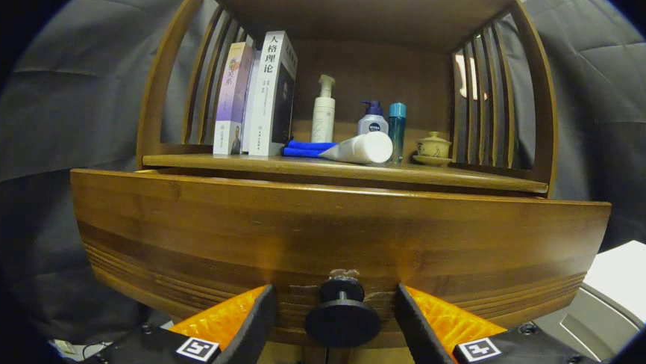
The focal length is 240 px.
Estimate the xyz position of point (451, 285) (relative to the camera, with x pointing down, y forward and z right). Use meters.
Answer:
(0.078, 0.133, 0.085)

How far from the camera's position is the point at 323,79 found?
460mm

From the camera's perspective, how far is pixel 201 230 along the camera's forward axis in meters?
0.143

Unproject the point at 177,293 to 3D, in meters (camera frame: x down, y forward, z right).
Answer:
(0.100, 0.153, -0.121)

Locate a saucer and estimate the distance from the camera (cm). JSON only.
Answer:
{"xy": [433, 161], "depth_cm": 46.4}

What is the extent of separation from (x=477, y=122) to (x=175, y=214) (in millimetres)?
511

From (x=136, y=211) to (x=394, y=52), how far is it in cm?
65.3

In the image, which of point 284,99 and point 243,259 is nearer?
point 243,259

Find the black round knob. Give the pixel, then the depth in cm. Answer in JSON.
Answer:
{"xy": [342, 319], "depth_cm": 10.9}

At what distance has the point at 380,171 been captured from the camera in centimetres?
23.6

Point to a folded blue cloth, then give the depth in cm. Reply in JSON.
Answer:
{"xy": [306, 146], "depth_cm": 41.8}

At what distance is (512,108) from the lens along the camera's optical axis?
0.295 m

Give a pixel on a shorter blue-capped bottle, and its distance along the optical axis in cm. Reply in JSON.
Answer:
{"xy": [373, 119], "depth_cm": 45.4}

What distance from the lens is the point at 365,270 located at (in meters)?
0.136

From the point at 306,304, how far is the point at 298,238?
55 mm

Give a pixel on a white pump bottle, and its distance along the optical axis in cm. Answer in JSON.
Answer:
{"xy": [324, 111], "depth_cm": 46.6}

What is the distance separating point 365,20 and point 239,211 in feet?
1.780

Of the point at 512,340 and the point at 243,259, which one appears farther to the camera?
the point at 243,259

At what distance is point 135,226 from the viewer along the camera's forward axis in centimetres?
15.1

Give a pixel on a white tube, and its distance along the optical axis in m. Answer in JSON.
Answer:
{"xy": [358, 149], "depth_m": 0.258}

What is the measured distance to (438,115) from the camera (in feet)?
1.773

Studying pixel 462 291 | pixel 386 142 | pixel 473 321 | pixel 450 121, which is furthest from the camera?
pixel 450 121

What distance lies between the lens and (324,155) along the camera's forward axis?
1.195 ft
